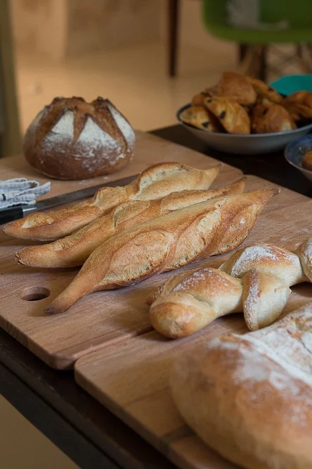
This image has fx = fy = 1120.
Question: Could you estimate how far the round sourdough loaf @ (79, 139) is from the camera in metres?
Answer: 2.07

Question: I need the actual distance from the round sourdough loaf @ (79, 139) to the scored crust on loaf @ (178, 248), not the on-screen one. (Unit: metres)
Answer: 0.44

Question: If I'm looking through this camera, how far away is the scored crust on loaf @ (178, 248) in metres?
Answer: 1.73

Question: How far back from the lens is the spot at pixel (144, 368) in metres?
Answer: 1.53

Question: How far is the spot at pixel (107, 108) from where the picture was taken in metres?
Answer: 2.14

